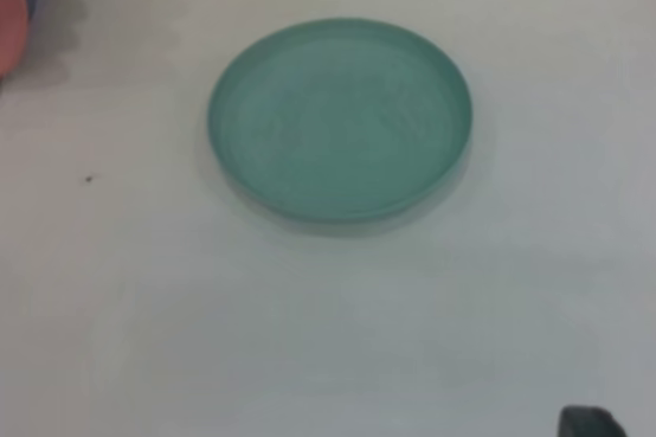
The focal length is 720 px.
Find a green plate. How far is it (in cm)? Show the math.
Position in the image: (340, 117)
Edges: (208, 120), (470, 120)
Apparent size = 470 - 208 = 262 px
True size ≈ 20.4 cm
Depth = focal length · true size / apparent size = 720 · 20.4 / 262 = 56.1 cm
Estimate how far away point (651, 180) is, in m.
0.546
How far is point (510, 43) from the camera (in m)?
0.622
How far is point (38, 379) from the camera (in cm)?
46.8
